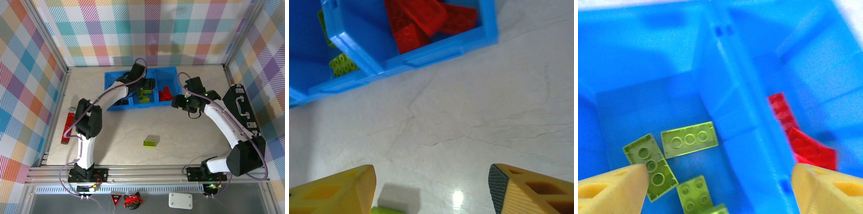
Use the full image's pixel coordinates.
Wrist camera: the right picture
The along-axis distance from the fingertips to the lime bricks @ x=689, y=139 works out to 4.3 in.
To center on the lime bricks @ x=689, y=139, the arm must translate left.
